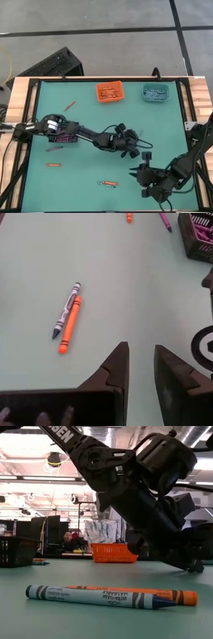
Operator: Along the approach axis only, how far from the fingertips to the orange crayon near (70, 325)?
Robot: 0.129 m
Operator: How far left or right of the fingertips is the orange crayon near (70, 325)?
Robot: left by 0.080 m
Operator: Estimate the straight-line distance from the gripper tips to the blue crayon near (66, 310).
Robot: 0.171 m
